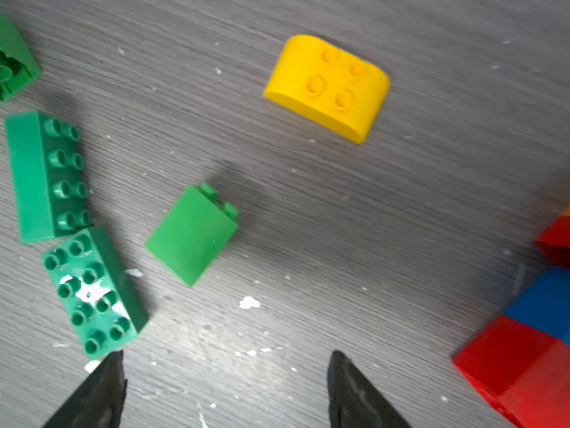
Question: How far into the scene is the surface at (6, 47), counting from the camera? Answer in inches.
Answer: 5.0 in.

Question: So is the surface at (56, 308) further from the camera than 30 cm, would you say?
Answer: Nope.

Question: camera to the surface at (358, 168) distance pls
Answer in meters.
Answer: 0.175 m.

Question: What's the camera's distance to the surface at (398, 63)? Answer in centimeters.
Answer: 17.6 cm.

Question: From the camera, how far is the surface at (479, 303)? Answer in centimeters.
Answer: 18.8 cm.

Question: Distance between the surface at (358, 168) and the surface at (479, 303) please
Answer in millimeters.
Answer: 98 mm.

